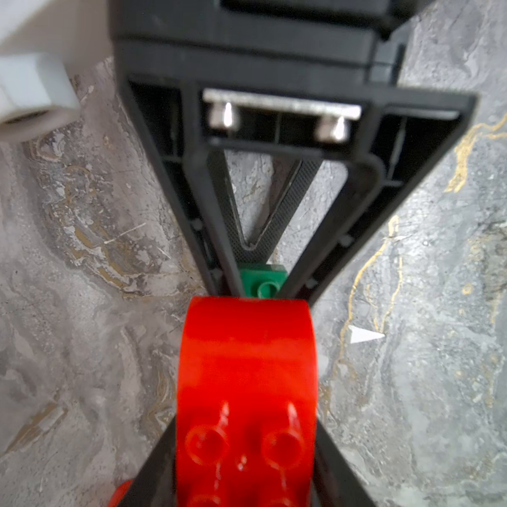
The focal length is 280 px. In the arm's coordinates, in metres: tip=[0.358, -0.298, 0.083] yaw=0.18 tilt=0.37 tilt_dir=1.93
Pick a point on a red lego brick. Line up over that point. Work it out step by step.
Red lego brick: pixel (246, 370)
Where the gripper would land: (243, 420)
Error right in the picture ≈ 0.002 m
Error up in the picture ≈ 0.028 m
Picture right, in the arm's axes = (cos(yaw), sin(yaw)) = (cos(0.18), sin(0.18)) = (0.984, 0.179)
Picture up, in the arm's axes = (-sin(yaw), cos(yaw)) = (-0.179, 0.984)
Move = error right × picture right + error up × picture up = 0.002 × (0.984, 0.179) + 0.028 × (-0.179, 0.984) = (-0.003, 0.028) m
Goal = tip + move = (0.358, -0.298) + (-0.003, 0.028) = (0.355, -0.270) m
Distance to move = √((-0.003)² + 0.028²) = 0.028 m
Lined up before moving (within 0.02 m)? 0.028 ≥ 0.02, so no
